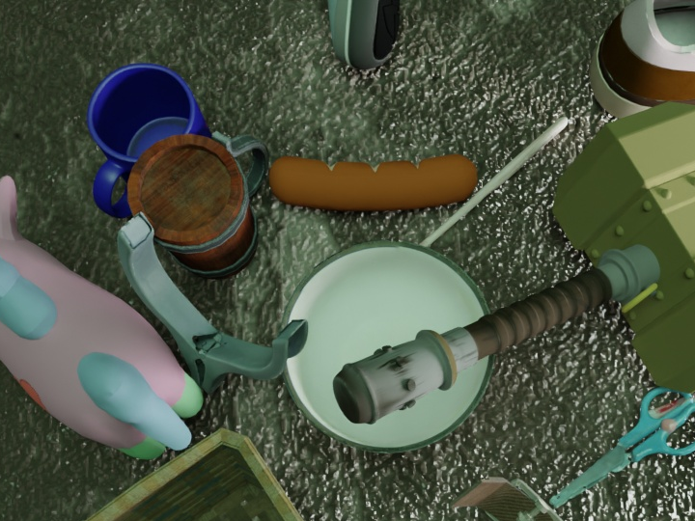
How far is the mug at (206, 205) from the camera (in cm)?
66.1
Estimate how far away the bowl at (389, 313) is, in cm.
65.5
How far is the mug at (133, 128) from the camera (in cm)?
68.4
